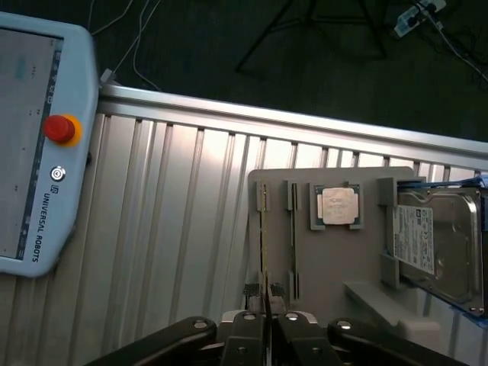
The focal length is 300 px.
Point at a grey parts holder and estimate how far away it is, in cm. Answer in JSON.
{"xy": [335, 258], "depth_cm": 37.1}
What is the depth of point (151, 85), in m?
1.216
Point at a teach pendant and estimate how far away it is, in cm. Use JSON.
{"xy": [37, 144], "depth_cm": 34.4}
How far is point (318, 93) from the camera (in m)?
1.209
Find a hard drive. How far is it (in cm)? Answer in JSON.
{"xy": [434, 245], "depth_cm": 27.4}
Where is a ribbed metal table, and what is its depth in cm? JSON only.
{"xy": [174, 229], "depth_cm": 37.6}
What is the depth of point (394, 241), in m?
0.346
